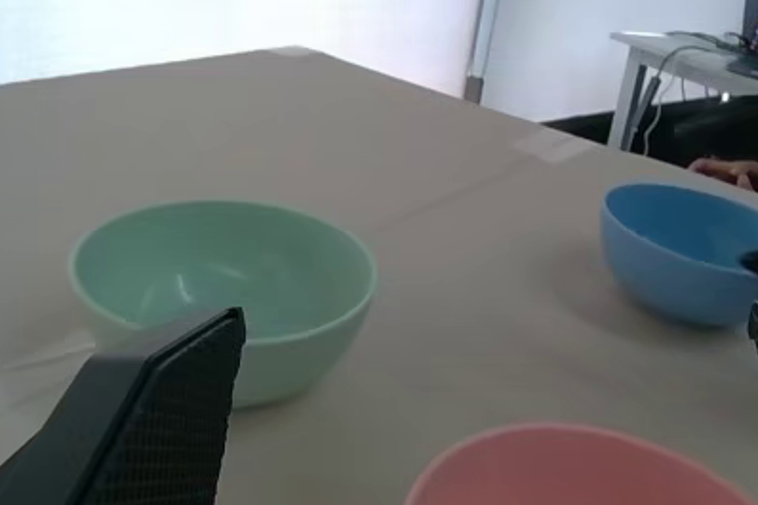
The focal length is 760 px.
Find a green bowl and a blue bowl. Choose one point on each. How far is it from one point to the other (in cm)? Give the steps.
Green bowl: at (166, 262), depth ≈ 37.0 cm
Blue bowl: at (690, 284), depth ≈ 41.4 cm
Offset in the image plane ≈ 27.4 cm
Depth offset = 41.4 − 37.0 = 4.4 cm
Total distance = √(offset in the image plane² + depth offset²) = √(27.4² + 4.4²) = 27.8 cm
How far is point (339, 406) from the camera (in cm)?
33.4
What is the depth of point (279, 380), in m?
0.30
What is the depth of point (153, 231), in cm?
36.2
